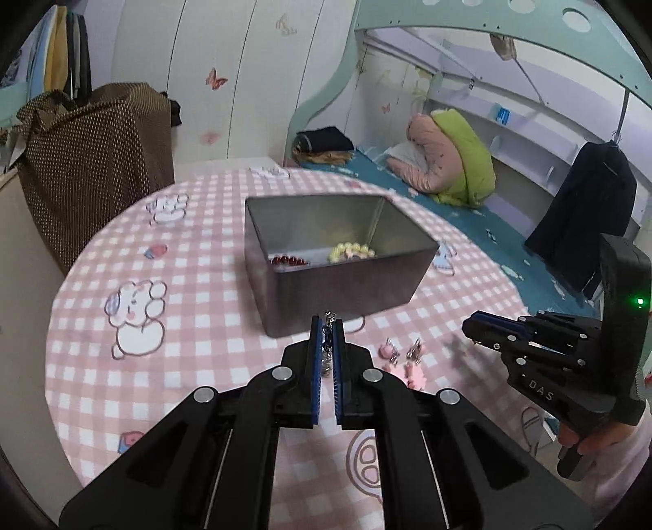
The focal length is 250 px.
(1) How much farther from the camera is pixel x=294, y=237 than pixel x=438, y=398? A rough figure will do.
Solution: About 18 centimeters
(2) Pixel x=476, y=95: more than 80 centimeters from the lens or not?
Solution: Yes
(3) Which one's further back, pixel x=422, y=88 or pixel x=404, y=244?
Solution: Pixel x=422, y=88
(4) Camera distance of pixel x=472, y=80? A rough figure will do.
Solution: About 126 centimeters
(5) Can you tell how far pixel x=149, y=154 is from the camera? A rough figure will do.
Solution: About 58 centimeters
